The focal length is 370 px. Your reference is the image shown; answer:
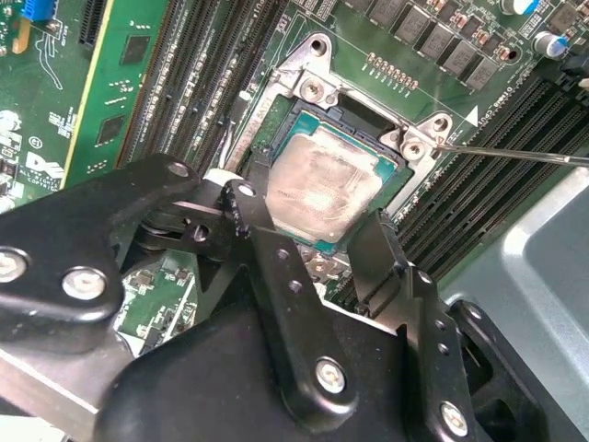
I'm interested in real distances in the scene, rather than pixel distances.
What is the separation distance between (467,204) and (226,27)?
0.403 feet

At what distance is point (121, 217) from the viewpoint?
3.03 inches

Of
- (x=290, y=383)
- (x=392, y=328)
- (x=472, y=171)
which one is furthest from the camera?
(x=472, y=171)

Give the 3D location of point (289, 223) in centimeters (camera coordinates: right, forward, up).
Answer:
(-0.1, 16.1, -0.2)

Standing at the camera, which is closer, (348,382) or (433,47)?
(348,382)

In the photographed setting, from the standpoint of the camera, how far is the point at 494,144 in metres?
0.146

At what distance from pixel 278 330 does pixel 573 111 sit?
0.143 meters

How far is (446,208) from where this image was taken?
0.163 m

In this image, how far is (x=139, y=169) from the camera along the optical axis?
95 mm

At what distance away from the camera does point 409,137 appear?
140 mm

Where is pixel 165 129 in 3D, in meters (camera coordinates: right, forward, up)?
(-0.050, 0.142, 0.035)

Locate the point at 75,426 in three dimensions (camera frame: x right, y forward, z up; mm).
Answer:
(-32, 54, -31)

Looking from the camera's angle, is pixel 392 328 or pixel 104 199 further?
pixel 392 328

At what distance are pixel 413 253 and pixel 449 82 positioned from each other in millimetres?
80

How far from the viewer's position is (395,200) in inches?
6.31

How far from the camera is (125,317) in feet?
0.681

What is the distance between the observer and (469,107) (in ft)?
0.455

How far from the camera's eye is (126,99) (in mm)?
126

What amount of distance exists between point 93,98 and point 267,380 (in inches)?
3.74

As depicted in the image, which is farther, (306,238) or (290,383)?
(306,238)

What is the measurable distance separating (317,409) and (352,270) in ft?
0.283

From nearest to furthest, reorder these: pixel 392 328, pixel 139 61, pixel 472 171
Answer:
pixel 392 328 < pixel 139 61 < pixel 472 171

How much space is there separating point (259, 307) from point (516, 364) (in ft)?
0.238
